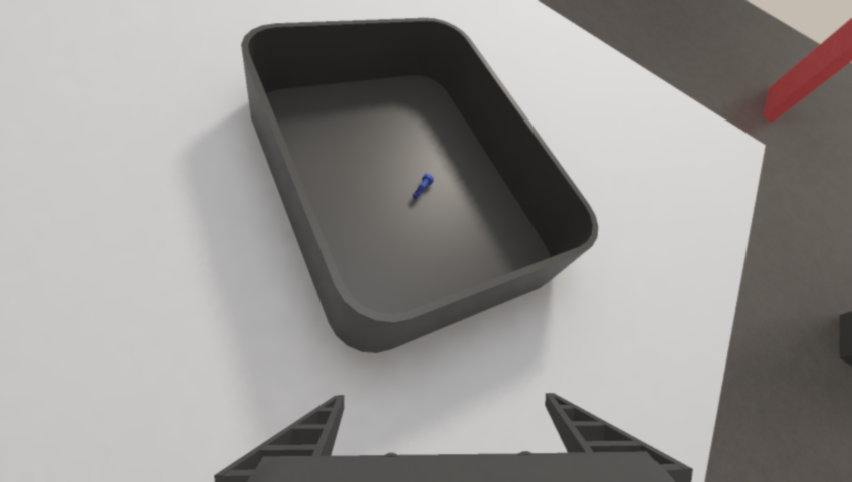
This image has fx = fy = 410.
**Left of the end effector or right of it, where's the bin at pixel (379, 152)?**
left

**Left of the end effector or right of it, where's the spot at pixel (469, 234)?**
right

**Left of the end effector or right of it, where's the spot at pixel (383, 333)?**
left

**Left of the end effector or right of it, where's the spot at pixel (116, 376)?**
left

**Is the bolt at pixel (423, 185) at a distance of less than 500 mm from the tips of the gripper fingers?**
yes

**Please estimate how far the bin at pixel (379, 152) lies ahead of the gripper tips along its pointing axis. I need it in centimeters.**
26.8

